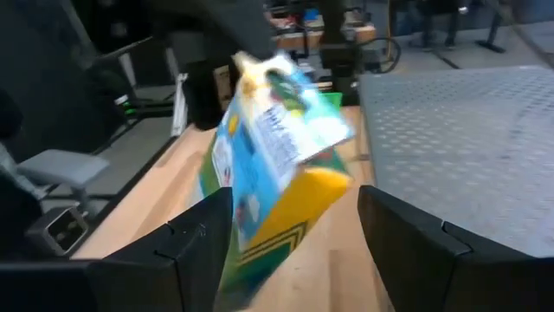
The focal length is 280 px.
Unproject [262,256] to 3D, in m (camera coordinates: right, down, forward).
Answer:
(-0.005, 0.038, 0.107)

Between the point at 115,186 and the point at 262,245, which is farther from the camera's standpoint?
the point at 115,186

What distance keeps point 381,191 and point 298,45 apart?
1541 mm

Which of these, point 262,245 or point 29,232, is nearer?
point 262,245

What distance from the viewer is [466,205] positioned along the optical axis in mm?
163

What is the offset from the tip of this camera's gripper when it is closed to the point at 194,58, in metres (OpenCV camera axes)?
(-0.059, -0.077, 0.058)

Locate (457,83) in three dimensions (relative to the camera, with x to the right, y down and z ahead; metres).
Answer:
(0.212, -0.085, 0.327)

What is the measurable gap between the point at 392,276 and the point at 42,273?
84mm

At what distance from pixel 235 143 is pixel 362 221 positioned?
0.058 m

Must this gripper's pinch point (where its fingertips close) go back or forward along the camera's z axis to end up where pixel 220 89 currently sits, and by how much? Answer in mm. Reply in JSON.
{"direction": "forward", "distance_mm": 96}

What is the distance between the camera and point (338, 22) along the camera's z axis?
0.545m

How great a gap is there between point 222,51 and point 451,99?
255 millimetres

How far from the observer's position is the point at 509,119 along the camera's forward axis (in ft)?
0.808

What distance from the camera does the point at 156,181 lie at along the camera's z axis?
47.2cm

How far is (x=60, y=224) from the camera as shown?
0.334 m

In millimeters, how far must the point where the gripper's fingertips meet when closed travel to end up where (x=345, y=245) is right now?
234

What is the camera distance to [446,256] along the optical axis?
0.203ft

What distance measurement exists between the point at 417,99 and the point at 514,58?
12.357ft

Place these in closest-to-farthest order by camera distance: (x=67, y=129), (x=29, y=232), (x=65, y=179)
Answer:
(x=29, y=232) → (x=65, y=179) → (x=67, y=129)

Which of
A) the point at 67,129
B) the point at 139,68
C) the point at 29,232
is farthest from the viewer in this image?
the point at 139,68

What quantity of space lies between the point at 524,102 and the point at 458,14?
4.053m

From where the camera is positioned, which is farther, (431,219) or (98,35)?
(98,35)

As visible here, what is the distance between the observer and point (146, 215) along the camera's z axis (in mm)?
402

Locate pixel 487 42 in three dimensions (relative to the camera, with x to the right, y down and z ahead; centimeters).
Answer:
(262.7, -141.4, 346.0)

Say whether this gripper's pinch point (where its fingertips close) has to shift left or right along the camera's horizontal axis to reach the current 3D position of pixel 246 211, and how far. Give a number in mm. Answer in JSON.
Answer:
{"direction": "left", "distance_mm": 21}

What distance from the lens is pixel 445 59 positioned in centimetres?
325.4

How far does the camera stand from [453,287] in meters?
0.060
